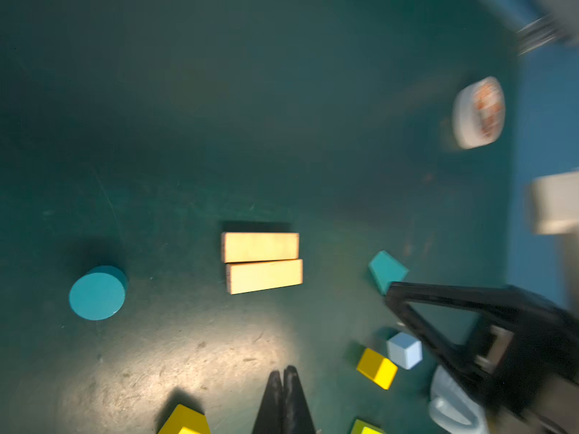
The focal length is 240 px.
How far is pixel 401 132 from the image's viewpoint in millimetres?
358

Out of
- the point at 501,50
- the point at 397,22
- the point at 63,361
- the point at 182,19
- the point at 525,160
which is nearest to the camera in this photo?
the point at 63,361

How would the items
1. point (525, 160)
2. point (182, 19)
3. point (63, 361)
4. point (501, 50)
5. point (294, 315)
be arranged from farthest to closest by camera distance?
point (525, 160) > point (501, 50) > point (294, 315) > point (182, 19) > point (63, 361)

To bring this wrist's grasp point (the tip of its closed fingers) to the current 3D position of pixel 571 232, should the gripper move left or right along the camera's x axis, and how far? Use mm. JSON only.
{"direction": "right", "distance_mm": 147}

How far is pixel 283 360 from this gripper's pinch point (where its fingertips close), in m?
0.19

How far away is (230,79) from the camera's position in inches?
9.20

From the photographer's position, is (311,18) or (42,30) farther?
(311,18)

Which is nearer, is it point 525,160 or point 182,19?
point 182,19

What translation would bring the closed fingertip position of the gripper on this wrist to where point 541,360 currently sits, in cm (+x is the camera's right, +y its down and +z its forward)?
(13.8, 1.1, 3.8)

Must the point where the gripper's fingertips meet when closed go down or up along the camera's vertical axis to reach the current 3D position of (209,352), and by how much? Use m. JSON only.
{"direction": "down", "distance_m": 0.059}

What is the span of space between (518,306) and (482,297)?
1.6 centimetres

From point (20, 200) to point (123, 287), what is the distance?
86mm

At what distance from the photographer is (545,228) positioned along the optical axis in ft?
0.45

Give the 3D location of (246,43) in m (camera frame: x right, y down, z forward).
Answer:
(-0.041, -0.150, 0.243)

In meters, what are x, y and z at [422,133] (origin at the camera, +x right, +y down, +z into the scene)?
(0.197, -0.113, 0.381)

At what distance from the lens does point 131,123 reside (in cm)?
19.3

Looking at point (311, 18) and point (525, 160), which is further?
point (525, 160)

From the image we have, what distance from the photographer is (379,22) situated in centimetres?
33.4

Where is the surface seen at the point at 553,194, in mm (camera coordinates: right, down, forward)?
(138, -11, 134)

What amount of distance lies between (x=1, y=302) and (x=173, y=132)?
0.525 feet

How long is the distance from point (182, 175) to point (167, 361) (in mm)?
150

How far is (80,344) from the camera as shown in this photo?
169 mm

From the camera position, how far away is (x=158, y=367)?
194 mm

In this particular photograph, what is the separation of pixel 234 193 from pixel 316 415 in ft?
0.86

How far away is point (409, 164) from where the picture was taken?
36.6 centimetres

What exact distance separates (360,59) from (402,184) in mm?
160

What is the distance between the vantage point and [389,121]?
34.5 cm
